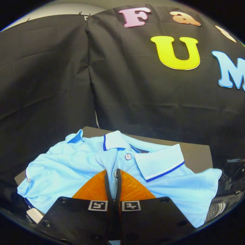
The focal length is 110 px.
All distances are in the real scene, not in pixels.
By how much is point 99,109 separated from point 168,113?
508mm

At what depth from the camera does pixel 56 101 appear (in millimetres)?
593

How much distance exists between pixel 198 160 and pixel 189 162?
2.4 cm

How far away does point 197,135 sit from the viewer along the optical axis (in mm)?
673

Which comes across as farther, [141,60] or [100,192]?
[141,60]

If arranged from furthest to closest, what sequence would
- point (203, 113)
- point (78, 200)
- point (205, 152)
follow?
point (203, 113)
point (205, 152)
point (78, 200)

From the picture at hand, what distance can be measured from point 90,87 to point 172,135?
72.1cm

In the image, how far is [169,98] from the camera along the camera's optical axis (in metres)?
0.68

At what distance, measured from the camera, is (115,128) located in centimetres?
89.2

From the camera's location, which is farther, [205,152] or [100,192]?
[205,152]

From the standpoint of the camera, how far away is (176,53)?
0.52 m

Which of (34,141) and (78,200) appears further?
(34,141)

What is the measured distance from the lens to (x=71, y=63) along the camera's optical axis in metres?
0.58

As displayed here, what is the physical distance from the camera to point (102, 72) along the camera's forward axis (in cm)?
68.7

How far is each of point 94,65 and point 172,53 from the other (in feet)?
1.76

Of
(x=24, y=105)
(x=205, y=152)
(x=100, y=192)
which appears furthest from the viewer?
(x=24, y=105)

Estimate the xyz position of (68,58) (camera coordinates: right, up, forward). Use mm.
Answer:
(-341, 493, 554)

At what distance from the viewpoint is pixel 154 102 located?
28.65 inches

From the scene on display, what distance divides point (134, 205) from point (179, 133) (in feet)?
2.61

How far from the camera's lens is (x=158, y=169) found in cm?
15.1

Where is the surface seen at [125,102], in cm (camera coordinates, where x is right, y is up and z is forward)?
(2.6, 15.9, 77.9)

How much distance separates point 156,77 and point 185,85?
0.20 m

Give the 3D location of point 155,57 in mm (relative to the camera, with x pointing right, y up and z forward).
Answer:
(218, 485, 587)
